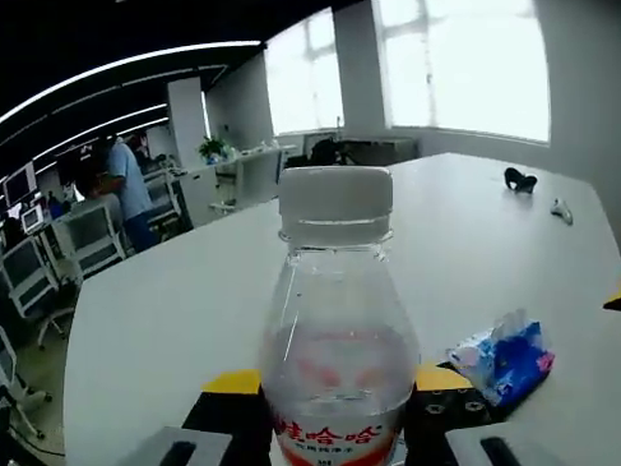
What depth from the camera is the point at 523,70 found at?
1.41 m

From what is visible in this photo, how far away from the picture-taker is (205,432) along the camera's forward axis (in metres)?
0.06

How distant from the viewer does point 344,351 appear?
0.224 ft

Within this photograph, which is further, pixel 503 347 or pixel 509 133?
pixel 509 133

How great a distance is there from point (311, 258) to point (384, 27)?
3248 mm

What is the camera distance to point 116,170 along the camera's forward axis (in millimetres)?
1773

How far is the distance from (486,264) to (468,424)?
513 millimetres

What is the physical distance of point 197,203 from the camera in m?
2.82

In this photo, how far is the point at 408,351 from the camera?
75 mm

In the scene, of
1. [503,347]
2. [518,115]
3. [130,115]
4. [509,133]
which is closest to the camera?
[503,347]

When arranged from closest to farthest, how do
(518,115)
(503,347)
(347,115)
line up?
(503,347)
(518,115)
(347,115)

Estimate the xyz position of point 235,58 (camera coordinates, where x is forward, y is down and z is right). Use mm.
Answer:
(4461, -3527, -1554)

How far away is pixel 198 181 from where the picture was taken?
2.79m

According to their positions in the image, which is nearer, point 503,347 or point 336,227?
point 336,227

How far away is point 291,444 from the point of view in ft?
0.24

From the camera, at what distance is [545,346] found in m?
0.25

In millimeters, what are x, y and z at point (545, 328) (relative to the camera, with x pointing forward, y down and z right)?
(275, 138, 356)

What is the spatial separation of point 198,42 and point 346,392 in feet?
14.96

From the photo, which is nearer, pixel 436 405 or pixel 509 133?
pixel 436 405

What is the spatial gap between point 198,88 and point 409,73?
4386 mm

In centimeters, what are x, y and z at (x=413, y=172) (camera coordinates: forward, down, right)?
(122.5, -29.8, 49.6)

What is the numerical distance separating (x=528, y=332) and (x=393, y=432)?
307 millimetres

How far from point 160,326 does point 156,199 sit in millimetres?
2653
